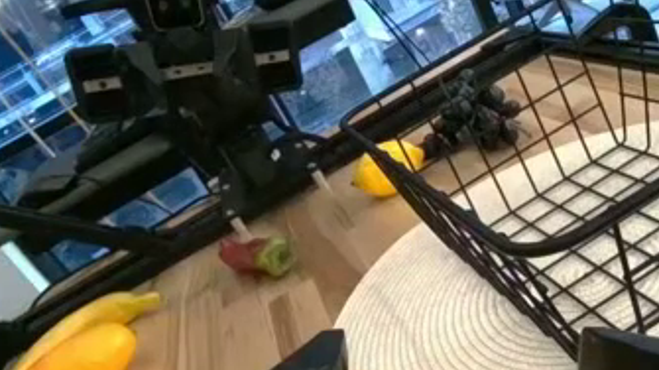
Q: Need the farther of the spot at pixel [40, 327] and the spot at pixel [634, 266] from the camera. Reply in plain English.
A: The spot at pixel [40, 327] is further away.
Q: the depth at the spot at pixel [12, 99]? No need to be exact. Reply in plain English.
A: Around 318cm.
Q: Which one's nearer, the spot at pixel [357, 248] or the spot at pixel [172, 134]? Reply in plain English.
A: Looks like the spot at pixel [357, 248].
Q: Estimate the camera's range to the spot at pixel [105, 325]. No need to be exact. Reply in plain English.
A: 60cm from the camera.
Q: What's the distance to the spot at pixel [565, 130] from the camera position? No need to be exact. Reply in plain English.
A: Somewhere near 56cm.
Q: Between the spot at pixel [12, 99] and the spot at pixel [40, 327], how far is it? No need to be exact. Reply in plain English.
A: The distance is about 271cm.
